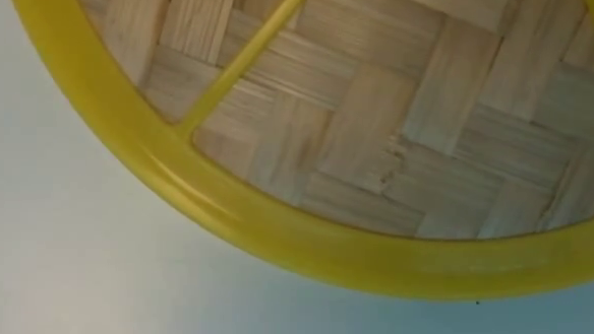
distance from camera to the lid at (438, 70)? 8 in.
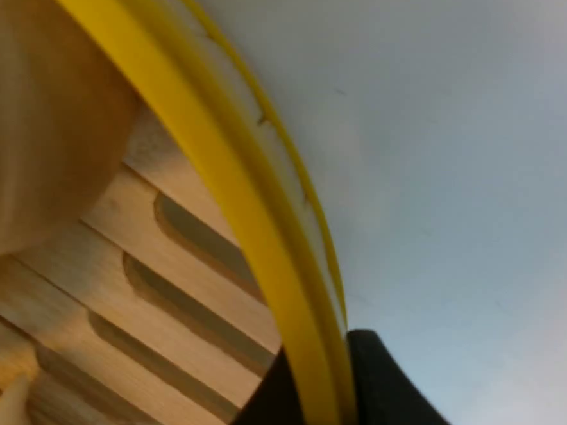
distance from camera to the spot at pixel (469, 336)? 6 in.
